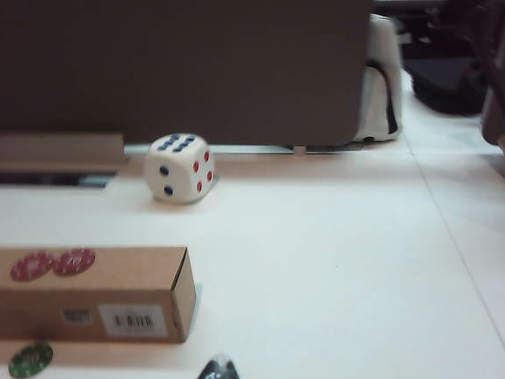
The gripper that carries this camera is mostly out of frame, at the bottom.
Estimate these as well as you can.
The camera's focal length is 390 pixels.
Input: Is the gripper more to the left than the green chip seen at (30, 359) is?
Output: no
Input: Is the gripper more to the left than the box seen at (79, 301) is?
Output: no
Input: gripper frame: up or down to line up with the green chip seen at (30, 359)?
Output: down
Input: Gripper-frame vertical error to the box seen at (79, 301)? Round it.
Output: down: 0.18 metres
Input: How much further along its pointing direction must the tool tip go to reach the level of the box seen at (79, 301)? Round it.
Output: 0.20 metres
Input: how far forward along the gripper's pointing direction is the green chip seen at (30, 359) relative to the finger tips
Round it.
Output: 0.18 metres
